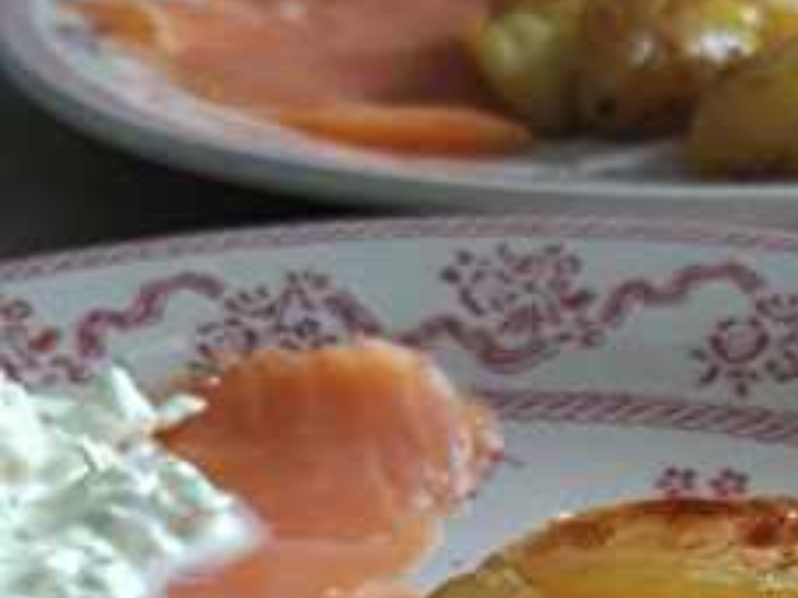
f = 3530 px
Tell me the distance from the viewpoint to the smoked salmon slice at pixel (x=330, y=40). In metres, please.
0.577 meters

